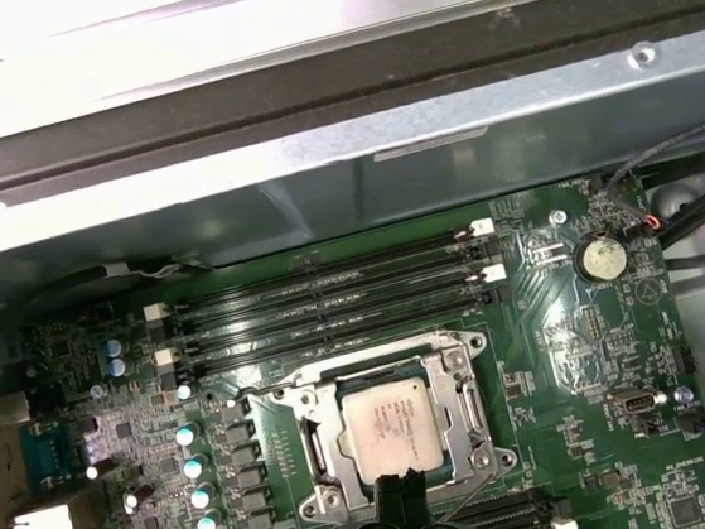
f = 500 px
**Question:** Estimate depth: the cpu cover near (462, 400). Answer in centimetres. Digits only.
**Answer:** 22.1

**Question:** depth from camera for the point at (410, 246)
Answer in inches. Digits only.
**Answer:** 9.0

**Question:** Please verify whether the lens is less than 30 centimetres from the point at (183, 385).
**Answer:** Yes.

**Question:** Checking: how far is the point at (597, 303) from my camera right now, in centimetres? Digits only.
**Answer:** 22.9

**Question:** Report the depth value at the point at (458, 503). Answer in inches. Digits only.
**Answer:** 8.7

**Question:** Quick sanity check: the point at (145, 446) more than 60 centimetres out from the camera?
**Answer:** No.

